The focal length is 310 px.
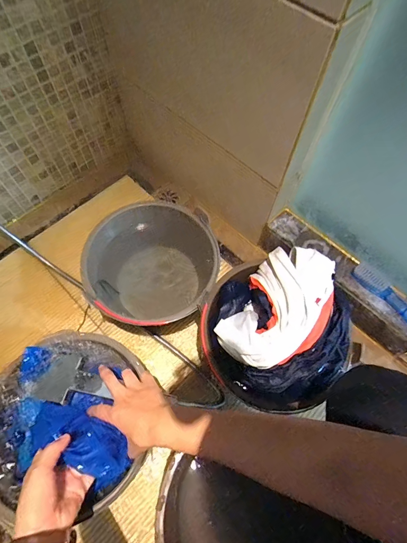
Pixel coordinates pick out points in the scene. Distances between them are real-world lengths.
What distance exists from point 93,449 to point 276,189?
0.578m

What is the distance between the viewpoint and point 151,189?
101.3 centimetres

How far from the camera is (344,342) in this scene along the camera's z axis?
1.795 feet

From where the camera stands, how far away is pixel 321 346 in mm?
516

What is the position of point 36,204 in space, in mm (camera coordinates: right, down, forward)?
(-489, -196, 899)

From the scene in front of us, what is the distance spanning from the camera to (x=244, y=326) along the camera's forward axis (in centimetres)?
52.5

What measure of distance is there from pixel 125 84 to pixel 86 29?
0.146 m

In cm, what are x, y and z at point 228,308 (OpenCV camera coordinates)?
(4.6, 7.0, 57.8)

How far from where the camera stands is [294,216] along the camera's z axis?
2.547 ft

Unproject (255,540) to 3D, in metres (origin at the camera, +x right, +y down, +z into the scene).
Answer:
(0.080, 0.413, 0.474)

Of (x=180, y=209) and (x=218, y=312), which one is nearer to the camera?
(x=218, y=312)

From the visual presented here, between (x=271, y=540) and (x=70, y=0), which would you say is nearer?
(x=271, y=540)

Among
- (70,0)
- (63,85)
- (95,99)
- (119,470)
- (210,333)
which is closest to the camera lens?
(119,470)

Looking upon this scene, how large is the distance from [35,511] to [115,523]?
321 mm

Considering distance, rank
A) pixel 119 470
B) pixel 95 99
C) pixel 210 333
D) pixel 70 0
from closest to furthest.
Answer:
pixel 119 470 < pixel 210 333 < pixel 70 0 < pixel 95 99

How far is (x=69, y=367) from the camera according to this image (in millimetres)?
537

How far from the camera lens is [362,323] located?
74.4 cm

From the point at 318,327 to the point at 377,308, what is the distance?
10.04 inches

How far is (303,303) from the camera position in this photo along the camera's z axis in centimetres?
51.1

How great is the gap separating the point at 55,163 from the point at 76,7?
1.181ft

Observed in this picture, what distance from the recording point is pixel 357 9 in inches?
16.41

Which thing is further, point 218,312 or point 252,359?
point 218,312

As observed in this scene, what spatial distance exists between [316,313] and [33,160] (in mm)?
778
